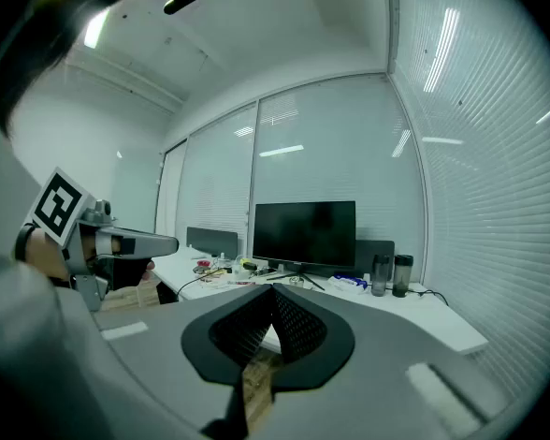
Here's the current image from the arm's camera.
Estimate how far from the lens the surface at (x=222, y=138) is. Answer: The distance between the lens and the surface at (x=222, y=138) is 1.371 metres.
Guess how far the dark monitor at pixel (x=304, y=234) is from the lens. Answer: Along the camera's viewing axis, the dark monitor at pixel (x=304, y=234) is 0.780 metres out.
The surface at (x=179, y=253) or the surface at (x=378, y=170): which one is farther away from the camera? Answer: Ranking the surface at (x=179, y=253) and the surface at (x=378, y=170) by depth, the farther comes out as the surface at (x=179, y=253).
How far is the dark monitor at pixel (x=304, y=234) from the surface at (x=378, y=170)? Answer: Measured in 3D, the distance from the dark monitor at pixel (x=304, y=234) to the surface at (x=378, y=170) is 0.617 metres.
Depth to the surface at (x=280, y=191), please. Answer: The surface at (x=280, y=191) lies at roughly 1.029 metres from the camera.
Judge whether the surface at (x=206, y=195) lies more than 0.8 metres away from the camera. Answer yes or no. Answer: yes
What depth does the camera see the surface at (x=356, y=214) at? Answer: The camera sees the surface at (x=356, y=214) at a depth of 0.792 metres.
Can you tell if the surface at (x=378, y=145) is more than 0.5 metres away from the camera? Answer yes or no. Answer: yes
